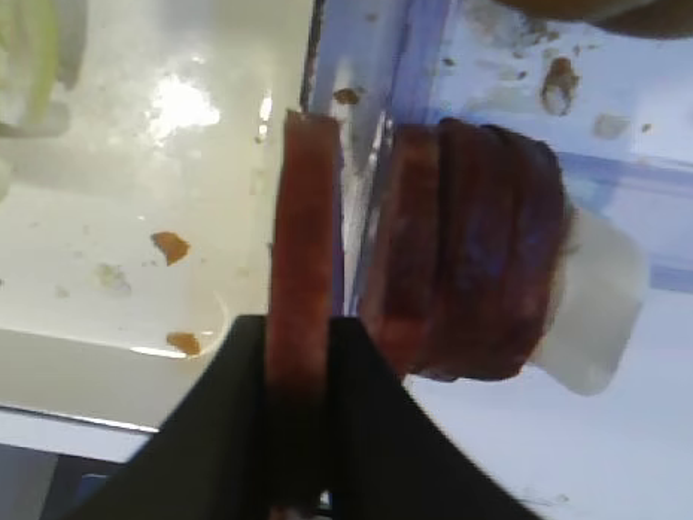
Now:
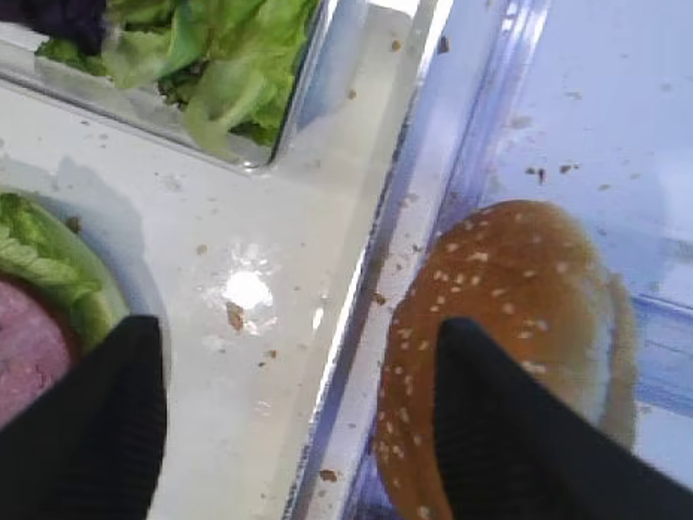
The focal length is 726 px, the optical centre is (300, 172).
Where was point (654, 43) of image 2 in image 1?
out of view
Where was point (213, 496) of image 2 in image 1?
[187, 159]
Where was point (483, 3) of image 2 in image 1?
out of view
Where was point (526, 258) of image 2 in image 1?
out of view
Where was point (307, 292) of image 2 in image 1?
out of view
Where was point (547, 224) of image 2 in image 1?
out of view
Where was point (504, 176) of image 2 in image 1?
out of view
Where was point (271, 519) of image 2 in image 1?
[274, 173]
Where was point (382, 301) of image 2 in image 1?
out of view
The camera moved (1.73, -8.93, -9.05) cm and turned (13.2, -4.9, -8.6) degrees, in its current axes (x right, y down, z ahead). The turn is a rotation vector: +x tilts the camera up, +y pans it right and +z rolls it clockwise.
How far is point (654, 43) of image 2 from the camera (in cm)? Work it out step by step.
In image 1: out of view, so can't triangulate
Depth ≈ 24.3 cm
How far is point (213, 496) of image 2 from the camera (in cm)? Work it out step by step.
In image 1: (187, 159)
Lens distortion: small
Corrected for the turn = (187, 159) rotated by (-13.2, 4.9, 8.6) degrees = (239, 315)
Shift in y = 315 − 496 = -181 px
Pixels from centre = 315 − 172 = 143 px
Depth = (focal length × move down − pixels from centre × move ahead) / shift = (726 × (-8.93) − 143 × (-9.05)) / (-181) = (-6483.18 − (-1294.15)) / (-181) = -5189.03 / (-181) = 28.7 cm
